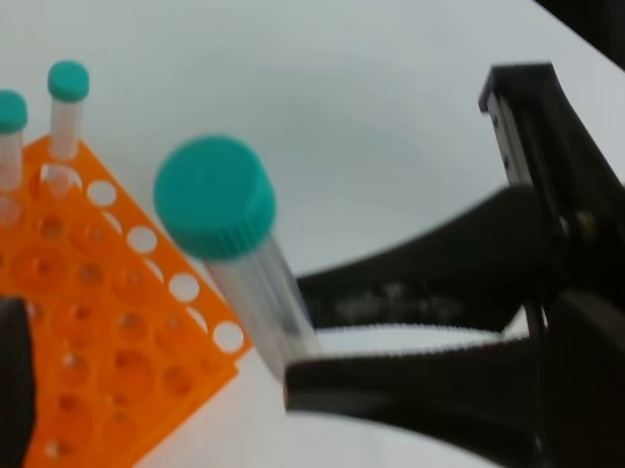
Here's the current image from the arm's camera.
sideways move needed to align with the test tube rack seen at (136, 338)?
2.7 inches left

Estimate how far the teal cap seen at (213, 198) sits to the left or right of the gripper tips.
0.5 inches left

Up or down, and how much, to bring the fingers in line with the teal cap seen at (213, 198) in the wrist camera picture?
0.8 inches up

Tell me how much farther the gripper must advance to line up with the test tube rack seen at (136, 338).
9.5 inches

